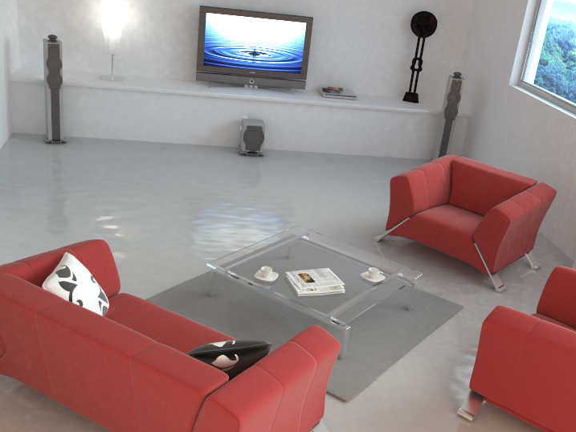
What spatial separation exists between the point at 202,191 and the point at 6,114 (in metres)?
2.55

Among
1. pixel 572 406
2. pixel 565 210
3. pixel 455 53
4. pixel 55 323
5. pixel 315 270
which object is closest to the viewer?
pixel 55 323

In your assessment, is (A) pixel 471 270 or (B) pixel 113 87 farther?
(B) pixel 113 87

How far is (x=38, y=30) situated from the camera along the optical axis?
28.1 ft

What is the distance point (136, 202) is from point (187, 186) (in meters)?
0.71

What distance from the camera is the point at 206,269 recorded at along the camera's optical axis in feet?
18.4

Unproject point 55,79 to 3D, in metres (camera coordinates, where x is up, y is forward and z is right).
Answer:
(1.47, 7.88, -2.53)

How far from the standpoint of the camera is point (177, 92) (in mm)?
8408

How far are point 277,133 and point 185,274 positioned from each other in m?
3.69

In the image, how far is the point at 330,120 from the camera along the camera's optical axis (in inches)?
348

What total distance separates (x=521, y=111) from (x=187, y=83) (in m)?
3.95

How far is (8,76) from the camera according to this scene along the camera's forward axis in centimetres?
806

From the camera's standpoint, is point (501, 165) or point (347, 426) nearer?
point (347, 426)

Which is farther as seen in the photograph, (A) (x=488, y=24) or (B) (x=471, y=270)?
(A) (x=488, y=24)

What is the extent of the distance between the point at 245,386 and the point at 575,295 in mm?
2551

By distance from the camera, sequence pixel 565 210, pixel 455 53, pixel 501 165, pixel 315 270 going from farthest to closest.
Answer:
pixel 455 53, pixel 501 165, pixel 565 210, pixel 315 270

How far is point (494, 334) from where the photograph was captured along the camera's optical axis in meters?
3.95

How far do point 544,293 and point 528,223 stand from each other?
1.44 metres

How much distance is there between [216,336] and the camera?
3.95m

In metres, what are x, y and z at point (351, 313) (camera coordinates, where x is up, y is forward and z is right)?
(-0.63, 4.57, 0.41)

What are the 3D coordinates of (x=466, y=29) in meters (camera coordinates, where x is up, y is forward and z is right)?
(2.41, 9.26, 2.31)

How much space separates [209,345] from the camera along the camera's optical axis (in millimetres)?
3278

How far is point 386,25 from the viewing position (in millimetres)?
9103
